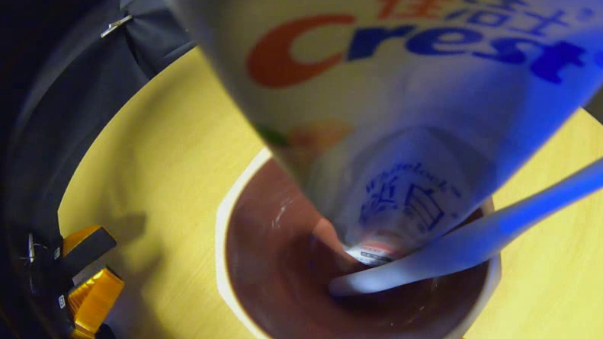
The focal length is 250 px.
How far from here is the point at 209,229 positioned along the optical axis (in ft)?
0.701

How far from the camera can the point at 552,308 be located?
3.27 inches

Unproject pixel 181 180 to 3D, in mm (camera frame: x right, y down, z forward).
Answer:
(-139, 9, 256)

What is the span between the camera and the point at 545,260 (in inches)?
4.24

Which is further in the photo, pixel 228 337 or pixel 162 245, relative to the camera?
pixel 162 245

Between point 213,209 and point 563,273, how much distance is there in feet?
1.066

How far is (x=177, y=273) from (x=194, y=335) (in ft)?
0.236

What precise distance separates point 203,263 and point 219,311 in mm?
50

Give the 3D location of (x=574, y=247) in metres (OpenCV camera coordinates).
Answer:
(0.228, 0.069, 0.098)

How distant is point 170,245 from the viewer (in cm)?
22.1

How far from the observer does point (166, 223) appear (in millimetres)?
235

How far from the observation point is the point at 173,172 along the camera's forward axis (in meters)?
0.267

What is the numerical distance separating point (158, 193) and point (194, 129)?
0.320 feet

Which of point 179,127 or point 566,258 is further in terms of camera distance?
point 179,127

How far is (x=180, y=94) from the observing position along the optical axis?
0.346 metres

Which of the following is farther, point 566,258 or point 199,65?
point 199,65

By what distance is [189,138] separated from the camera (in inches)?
11.18
